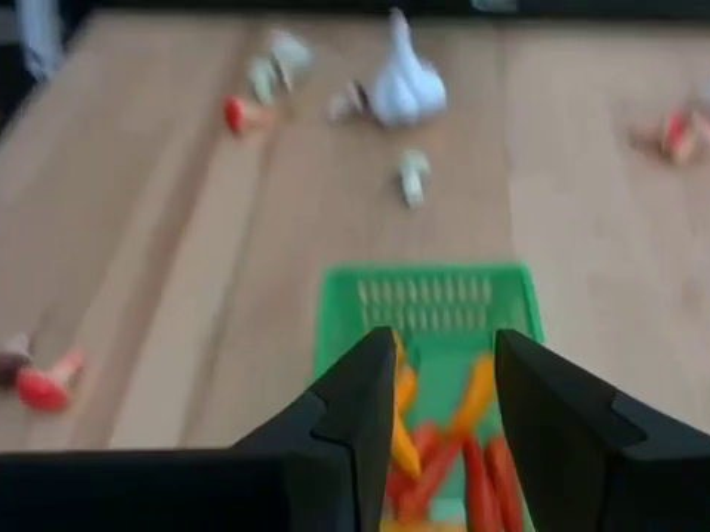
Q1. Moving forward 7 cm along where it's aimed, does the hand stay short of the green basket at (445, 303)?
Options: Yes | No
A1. Yes

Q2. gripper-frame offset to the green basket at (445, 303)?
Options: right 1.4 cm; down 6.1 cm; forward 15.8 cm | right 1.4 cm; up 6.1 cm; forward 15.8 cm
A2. right 1.4 cm; down 6.1 cm; forward 15.8 cm

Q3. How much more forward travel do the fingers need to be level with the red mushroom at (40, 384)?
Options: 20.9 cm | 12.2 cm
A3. 12.2 cm

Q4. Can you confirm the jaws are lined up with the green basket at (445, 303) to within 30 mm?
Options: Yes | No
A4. No

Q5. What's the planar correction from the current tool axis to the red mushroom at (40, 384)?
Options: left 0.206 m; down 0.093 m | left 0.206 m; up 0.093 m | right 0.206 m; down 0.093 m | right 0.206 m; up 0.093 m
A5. left 0.206 m; down 0.093 m

